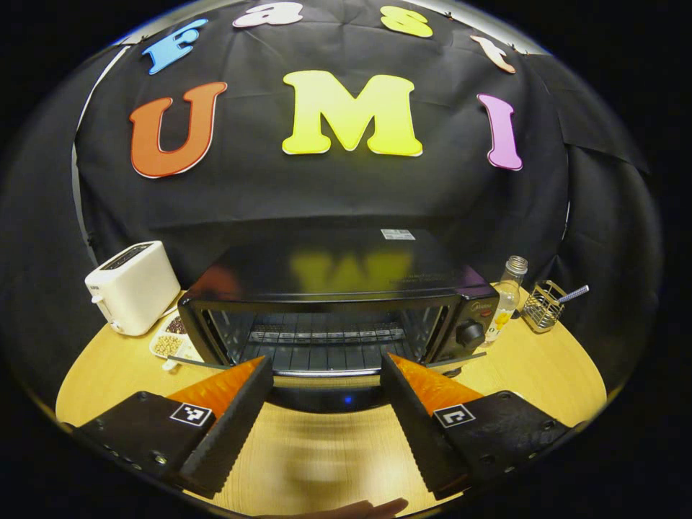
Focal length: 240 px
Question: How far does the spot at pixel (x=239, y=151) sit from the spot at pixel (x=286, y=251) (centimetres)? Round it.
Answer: roughly 35 centimetres

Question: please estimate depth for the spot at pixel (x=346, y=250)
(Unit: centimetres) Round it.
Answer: roughly 28 centimetres

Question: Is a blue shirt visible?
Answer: nope

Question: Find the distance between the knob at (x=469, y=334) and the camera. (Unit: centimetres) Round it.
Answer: roughly 20 centimetres

